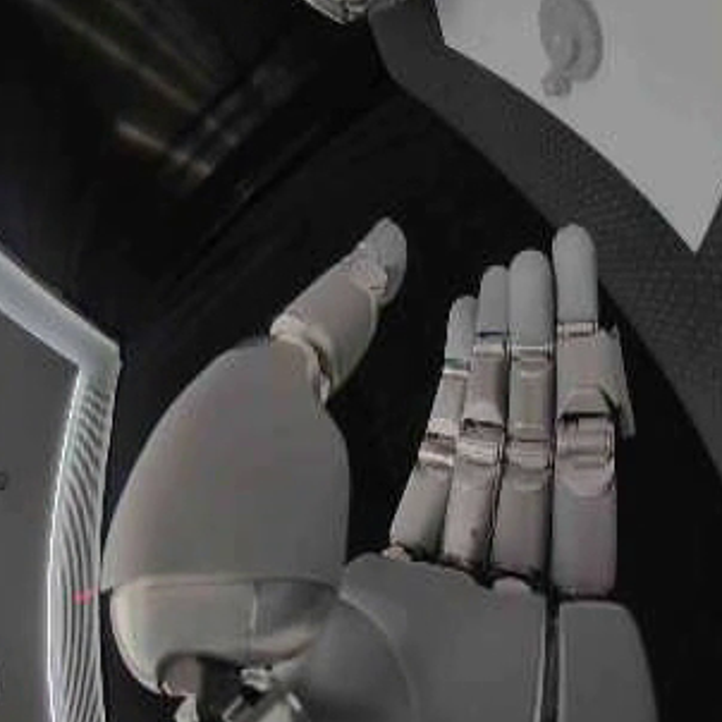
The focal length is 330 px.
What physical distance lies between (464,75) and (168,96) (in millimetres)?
1024

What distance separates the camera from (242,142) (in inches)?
43.38

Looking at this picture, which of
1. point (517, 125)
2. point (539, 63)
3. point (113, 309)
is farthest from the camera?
point (113, 309)

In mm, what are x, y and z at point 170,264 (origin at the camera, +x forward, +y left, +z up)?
(1342, 872, 358)

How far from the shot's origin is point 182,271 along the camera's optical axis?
54.72 inches

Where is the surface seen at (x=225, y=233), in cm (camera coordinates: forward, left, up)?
(133.9, 59.5, 45.1)

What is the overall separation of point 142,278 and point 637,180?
66.15 inches

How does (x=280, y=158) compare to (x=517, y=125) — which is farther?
(x=280, y=158)

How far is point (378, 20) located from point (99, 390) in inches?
63.28

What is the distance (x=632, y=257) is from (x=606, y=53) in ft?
0.477

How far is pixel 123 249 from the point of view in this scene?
1178mm

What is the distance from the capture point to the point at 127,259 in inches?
47.86

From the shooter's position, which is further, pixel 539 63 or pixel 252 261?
pixel 252 261

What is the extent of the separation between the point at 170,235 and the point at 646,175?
4.979 ft

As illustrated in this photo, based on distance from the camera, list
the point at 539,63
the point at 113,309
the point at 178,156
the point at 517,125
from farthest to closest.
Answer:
1. the point at 113,309
2. the point at 178,156
3. the point at 517,125
4. the point at 539,63

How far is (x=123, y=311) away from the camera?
1.388 m

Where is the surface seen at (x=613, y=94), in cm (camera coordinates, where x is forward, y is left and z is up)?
(15.6, -17.2, 14.9)

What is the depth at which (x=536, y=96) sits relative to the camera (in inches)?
9.42

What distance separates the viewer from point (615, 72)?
0.471 feet

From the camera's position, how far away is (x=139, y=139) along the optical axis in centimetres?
92.0

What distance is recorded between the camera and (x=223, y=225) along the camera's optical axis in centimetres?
131.7

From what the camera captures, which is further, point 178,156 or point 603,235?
point 178,156

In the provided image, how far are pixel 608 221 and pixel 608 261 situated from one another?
42 mm
